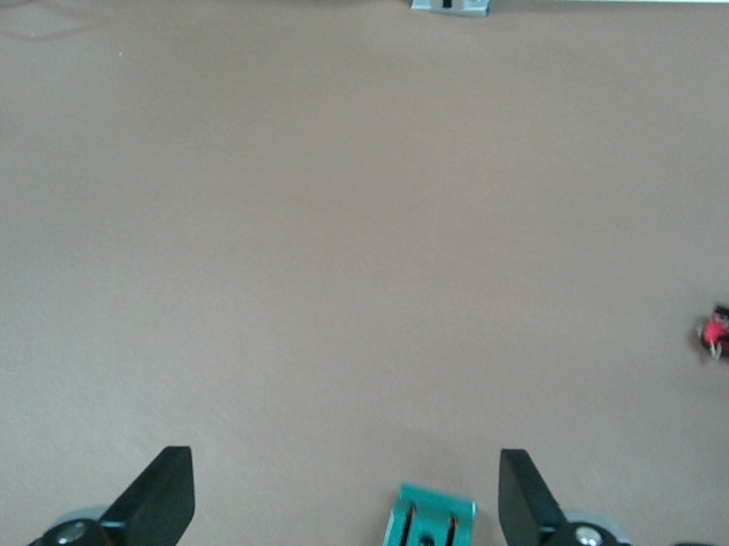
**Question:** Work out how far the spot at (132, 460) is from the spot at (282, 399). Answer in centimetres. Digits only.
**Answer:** 10.3

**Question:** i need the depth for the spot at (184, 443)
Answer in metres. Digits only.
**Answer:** 0.339

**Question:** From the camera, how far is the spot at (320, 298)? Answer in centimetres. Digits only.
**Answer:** 38.7

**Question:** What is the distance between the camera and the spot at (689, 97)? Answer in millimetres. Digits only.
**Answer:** 458

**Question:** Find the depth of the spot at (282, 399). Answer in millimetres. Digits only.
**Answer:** 347

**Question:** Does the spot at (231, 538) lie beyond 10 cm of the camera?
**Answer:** Yes.

